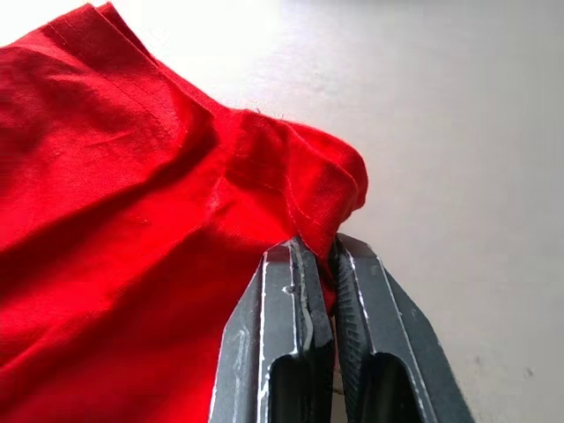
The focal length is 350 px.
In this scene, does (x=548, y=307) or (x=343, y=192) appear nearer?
(x=343, y=192)

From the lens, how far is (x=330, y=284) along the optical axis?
0.081m

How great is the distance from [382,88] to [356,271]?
0.351 feet

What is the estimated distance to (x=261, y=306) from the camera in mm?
67

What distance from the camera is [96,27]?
14.1cm

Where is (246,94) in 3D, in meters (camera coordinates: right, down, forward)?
(-0.015, -0.049, 0.145)

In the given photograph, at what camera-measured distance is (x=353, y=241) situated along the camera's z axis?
8.3 centimetres

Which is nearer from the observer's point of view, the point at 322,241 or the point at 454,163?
the point at 322,241

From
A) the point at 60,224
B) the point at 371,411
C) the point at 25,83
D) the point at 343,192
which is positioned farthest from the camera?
the point at 25,83

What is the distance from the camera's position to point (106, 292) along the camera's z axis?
0.099m

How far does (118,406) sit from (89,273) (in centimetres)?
4.0

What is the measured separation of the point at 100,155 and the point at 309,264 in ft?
0.301

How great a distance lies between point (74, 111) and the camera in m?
0.134

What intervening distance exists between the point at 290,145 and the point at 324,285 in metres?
0.044

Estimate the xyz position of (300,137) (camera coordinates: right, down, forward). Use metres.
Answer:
(0.006, -0.022, 0.103)

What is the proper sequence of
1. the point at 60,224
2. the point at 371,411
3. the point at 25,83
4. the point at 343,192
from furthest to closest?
the point at 25,83, the point at 60,224, the point at 343,192, the point at 371,411

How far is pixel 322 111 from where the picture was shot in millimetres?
144

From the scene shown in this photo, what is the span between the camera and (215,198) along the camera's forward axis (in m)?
0.111

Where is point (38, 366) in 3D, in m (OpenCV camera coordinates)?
(-0.063, 0.040, 0.089)

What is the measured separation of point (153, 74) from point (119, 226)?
0.218 feet

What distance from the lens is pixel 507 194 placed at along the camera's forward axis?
130 millimetres

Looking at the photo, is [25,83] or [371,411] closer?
[371,411]

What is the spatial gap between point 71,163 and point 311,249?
0.316 feet
